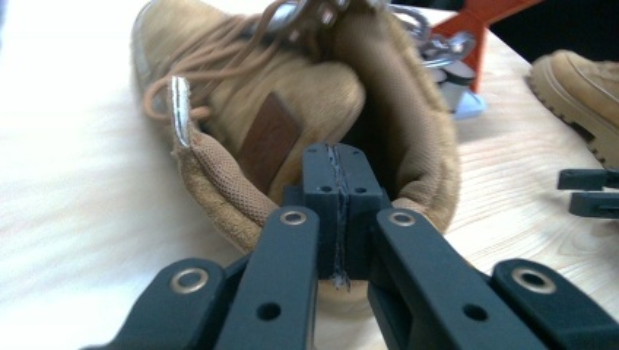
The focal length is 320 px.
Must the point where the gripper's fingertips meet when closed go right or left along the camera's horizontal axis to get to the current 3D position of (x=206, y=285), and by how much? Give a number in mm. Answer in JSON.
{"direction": "left", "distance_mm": 29}

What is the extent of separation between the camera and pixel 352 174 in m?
0.098

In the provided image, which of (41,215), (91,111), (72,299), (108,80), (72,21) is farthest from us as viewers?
(72,21)

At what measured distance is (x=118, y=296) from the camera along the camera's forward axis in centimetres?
18.3

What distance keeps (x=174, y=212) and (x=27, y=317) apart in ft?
0.305

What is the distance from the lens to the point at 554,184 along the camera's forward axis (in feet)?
1.257

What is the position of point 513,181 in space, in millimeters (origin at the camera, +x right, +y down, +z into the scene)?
(235, 7, 363)

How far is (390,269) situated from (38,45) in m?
0.368

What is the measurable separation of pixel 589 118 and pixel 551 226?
252 mm

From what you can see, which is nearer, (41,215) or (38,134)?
(41,215)

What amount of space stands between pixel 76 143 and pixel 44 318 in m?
0.126

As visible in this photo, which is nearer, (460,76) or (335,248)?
(335,248)

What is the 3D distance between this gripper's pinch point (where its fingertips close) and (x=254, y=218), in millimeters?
36

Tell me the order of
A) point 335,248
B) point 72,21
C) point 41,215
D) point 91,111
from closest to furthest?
1. point 335,248
2. point 41,215
3. point 91,111
4. point 72,21

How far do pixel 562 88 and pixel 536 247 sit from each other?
0.323 meters

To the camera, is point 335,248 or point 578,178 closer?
point 335,248

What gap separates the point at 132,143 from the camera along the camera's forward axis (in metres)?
0.250

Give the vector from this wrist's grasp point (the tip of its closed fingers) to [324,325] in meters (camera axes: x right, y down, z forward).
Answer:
(0.000, 0.096, 0.094)

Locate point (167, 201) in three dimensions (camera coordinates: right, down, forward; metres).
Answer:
(-0.103, 0.019, 0.228)

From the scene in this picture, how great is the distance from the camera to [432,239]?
0.070 metres

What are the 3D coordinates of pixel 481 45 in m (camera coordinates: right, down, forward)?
(0.232, -0.175, 0.425)

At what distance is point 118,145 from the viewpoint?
0.246 metres

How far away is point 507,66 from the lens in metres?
0.577

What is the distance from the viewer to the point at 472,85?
444 millimetres

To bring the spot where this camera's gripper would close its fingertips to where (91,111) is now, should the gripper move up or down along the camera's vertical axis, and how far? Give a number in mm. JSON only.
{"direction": "up", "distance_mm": 54}

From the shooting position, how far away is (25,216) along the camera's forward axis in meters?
0.195

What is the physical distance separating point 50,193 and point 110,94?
0.347 feet
